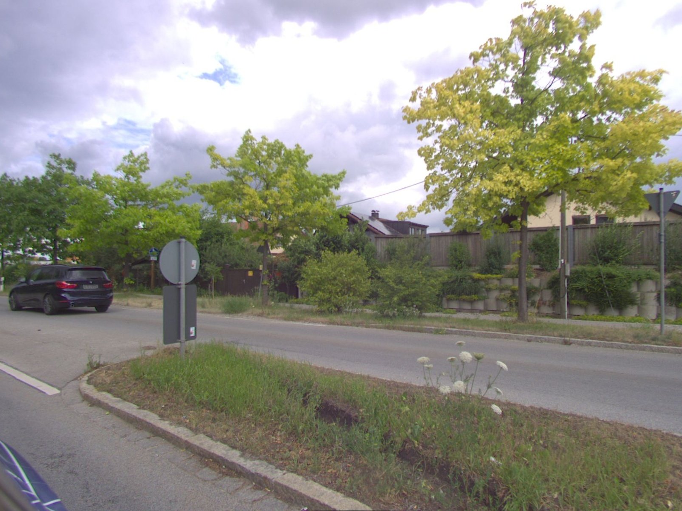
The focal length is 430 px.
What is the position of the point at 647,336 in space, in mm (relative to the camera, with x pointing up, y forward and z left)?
(-1453, 7678, -5657)

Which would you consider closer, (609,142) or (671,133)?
(671,133)

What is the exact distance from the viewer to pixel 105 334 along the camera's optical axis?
984 centimetres

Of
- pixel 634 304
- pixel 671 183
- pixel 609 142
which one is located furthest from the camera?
pixel 634 304

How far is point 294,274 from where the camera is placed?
21.1m

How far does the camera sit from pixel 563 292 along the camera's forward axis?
1377 cm

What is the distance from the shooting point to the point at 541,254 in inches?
626

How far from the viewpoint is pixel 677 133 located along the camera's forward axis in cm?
740

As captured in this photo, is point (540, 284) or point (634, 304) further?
point (540, 284)

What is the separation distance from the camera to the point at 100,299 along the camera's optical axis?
1351cm

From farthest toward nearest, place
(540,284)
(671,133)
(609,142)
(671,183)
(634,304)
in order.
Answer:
(540,284) → (634,304) → (671,183) → (609,142) → (671,133)

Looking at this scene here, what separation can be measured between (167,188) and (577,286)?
1871cm

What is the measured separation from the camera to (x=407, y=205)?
33.6 feet

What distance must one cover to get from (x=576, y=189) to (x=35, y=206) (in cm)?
2645

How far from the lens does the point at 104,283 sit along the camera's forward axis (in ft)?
44.4

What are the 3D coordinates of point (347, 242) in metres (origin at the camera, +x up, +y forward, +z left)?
(0.61, 20.49, -0.32)

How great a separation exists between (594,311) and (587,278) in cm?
111

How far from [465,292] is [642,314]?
5657 mm

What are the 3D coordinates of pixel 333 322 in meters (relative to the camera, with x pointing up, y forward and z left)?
(-1.67, 11.01, 0.18)

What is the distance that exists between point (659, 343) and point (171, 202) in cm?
2121

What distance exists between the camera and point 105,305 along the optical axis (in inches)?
530

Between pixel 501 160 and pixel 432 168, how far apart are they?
95.6 inches

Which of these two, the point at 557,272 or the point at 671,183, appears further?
the point at 557,272
